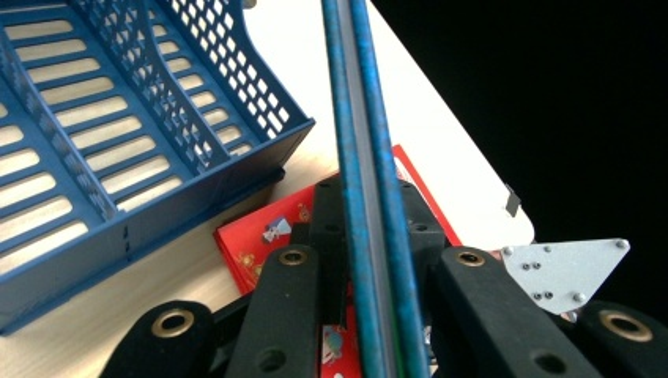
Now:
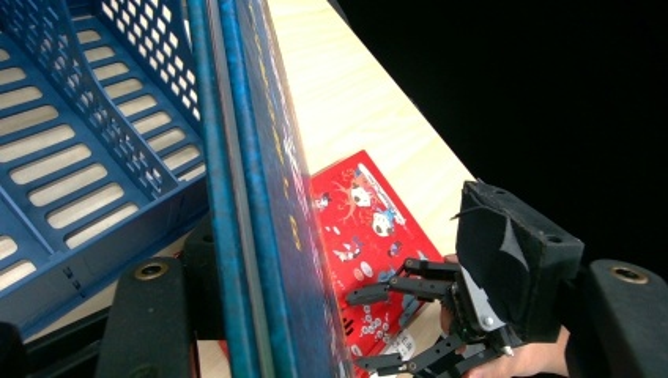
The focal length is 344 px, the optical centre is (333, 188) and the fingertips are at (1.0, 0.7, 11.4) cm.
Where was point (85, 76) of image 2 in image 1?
[149, 49]
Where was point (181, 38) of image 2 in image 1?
[238, 19]
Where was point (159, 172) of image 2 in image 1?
[211, 145]
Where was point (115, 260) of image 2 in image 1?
[159, 229]
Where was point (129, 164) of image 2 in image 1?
[178, 138]
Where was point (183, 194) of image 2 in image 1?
[233, 168]
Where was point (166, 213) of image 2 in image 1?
[213, 187]
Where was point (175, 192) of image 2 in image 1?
[227, 166]
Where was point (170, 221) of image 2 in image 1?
[215, 196]
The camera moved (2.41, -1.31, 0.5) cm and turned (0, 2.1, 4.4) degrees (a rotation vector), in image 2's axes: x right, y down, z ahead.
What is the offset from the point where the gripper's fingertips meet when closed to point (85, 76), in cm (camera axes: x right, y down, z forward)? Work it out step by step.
In image 1: (149, 49)
Lens distortion: small
Corrected for the turn = (149, 49) rotated by (0, -2.1, -4.4) degrees = (122, 61)
Disparity in x = 122 - 85 = 37 px
Pixels from centre = 122 - 333 = -211 px
Depth = (focal length * move right - pixels from centre * move ahead) / disparity = (344 * 2.41 - (-211) * 0.5) / 37 = (829.04 - (-105.5)) / 37 = 934.54 / 37 = 25.3 cm
Right of the camera: about -18.5 cm
Down from the camera: about -8.4 cm
From the fingertips = (right, down, depth) - fingertips = (-18.5, -8.4, 25.3) - (1.0, 0.7, 11.4) = (-19.5, -9.1, 13.9) cm
If I closed now, would that point be between the fingertips? no
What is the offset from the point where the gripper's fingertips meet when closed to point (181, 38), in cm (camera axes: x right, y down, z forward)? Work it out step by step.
In image 1: (238, 19)
Lens distortion: small
Corrected for the turn = (238, 19) rotated by (0, -2.1, -4.4) degrees = (211, 25)
Disparity in x = 211 - 181 = 30 px
Pixels from centre = 211 - 333 = -122 px
Depth = (focal length * move right - pixels from centre * move ahead) / disparity = (344 * 2.41 - (-122) * 0.5) / 30 = (829.04 - (-61)) / 30 = 890.04 / 30 = 29.7 cm
Right of the camera: about -13.2 cm
Down from the camera: about -13.1 cm
From the fingertips = (right, down, depth) - fingertips = (-13.2, -13.1, 29.7) - (1.0, 0.7, 11.4) = (-14.2, -13.8, 18.3) cm
If I closed now, would that point be between the fingertips? no
